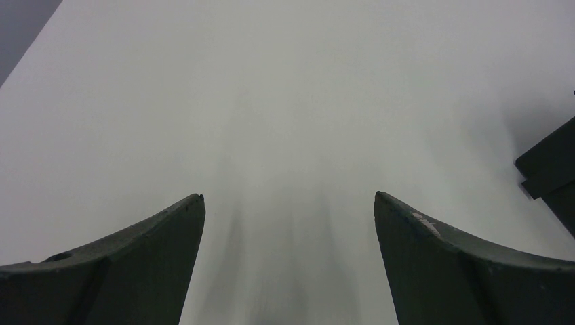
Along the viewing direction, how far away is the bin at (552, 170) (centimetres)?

19.1 cm

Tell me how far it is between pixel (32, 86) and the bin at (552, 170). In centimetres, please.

41.3 cm

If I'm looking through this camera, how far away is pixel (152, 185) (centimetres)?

21.3 cm

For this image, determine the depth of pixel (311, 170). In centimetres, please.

22.0 cm

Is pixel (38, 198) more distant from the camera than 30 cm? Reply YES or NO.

NO

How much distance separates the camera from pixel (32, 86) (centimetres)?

25.8 cm

